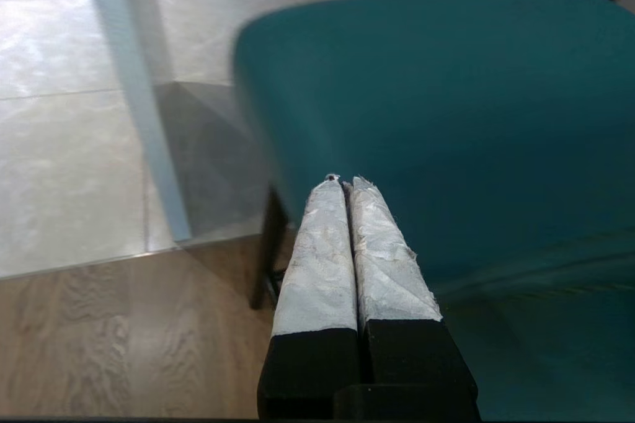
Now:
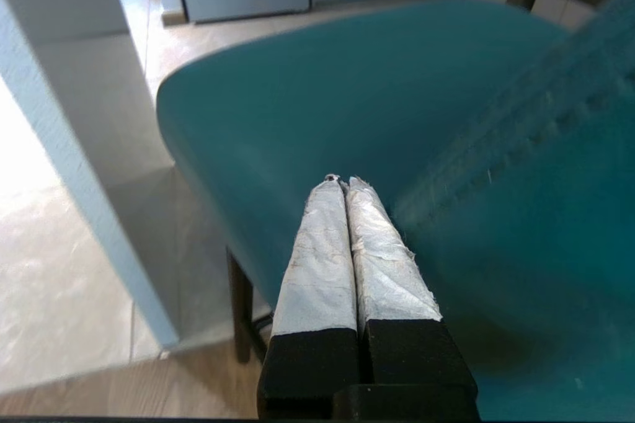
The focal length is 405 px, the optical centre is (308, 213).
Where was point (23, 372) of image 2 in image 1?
[46, 257]
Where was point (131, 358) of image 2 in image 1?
[147, 250]
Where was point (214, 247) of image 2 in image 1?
[221, 159]
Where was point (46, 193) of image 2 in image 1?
[47, 99]
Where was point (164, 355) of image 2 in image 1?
[178, 248]
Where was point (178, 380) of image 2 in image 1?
[192, 269]
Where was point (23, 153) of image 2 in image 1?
[19, 57]
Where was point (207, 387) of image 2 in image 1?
[219, 277]
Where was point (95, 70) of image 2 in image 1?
out of view
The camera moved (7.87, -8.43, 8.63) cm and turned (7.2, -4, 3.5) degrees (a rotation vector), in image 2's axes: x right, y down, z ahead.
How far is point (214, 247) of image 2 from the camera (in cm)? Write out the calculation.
Same point in image 1: (221, 159)
Lens distortion: small
With the camera's turn undone = (221, 159) rotated by (-7.2, 4, -3.5) degrees = (249, 215)
Shift in x = 249 − 214 = 35 px
Pixels from centre = 249 − 308 = -59 px
Depth = (focal length × move right − pixels from centre × move ahead) ÷ shift = (405 × 7.87 − (-59) × 8.63) ÷ 35 = (3187.35 − (-509.17)) ÷ 35 = 3696.52 ÷ 35 = 105.6 cm
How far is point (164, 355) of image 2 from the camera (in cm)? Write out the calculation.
Same point in image 1: (178, 248)
Lens distortion: small
With the camera's turn undone = (178, 248) rotated by (-7.2, 4, -3.5) degrees = (210, 306)
Shift in y = 306 − 355 = -49 px
Pixels from centre = 306 − 213 = 93 px
Depth = (focal length × move down − pixels from centre × move ahead) ÷ shift = (405 × (-8.43) − 93 × 8.63) ÷ (-49) = (-3414.15 − 802.59) ÷ (-49) = -4216.74 ÷ (-49) = 86.1 cm
